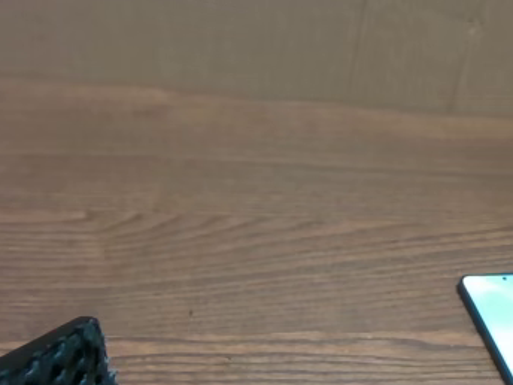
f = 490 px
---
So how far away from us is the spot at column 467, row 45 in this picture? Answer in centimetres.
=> 57.3
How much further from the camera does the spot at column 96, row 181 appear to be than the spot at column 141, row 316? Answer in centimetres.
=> 12.2
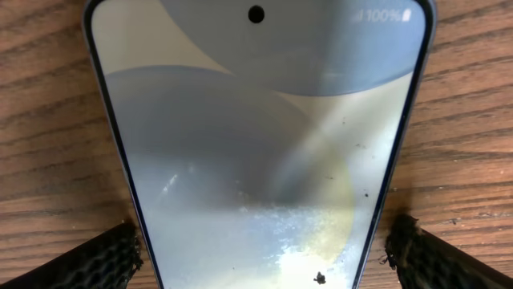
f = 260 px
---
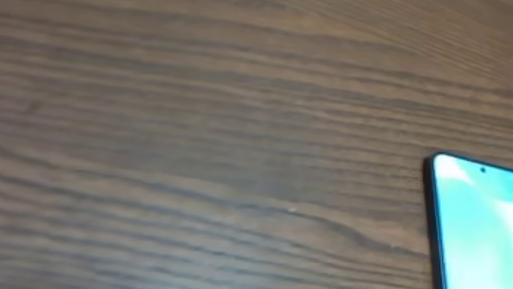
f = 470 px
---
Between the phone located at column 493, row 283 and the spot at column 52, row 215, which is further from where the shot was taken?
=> phone located at column 493, row 283
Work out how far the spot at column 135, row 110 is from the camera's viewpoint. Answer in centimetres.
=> 21.5
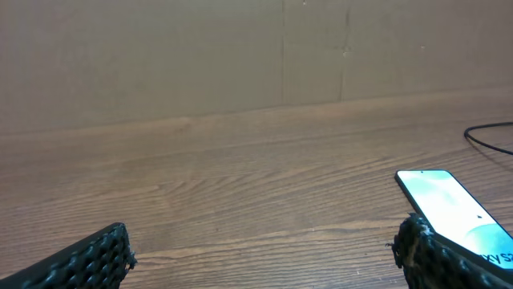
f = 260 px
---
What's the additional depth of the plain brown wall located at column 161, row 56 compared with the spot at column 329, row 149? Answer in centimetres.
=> 9.0
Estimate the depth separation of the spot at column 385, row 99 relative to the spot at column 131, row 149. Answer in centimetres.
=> 15.4
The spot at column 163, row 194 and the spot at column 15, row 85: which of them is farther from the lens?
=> spot at column 15, row 85
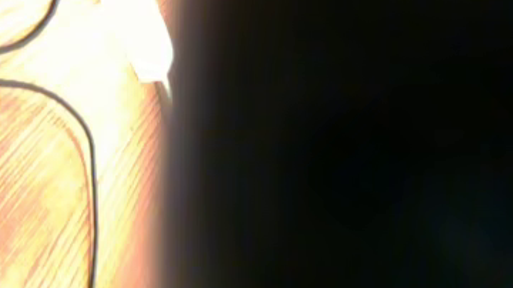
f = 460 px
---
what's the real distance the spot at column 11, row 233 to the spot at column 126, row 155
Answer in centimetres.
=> 15.4
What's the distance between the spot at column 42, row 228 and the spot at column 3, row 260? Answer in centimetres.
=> 3.9
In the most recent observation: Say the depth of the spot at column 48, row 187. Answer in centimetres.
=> 38.2
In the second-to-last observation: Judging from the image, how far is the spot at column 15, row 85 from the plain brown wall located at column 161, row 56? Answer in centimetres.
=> 30.2
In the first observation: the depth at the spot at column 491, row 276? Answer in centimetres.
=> 34.9
